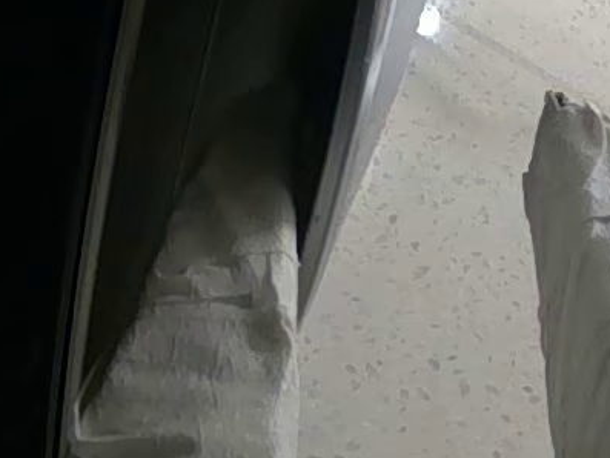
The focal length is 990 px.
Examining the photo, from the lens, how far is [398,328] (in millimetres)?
331

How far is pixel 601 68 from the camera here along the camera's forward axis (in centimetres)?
48.4

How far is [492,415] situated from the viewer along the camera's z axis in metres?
0.315

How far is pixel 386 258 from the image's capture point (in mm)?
352

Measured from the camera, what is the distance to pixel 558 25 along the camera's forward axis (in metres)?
0.501

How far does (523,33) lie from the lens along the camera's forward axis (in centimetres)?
49.0
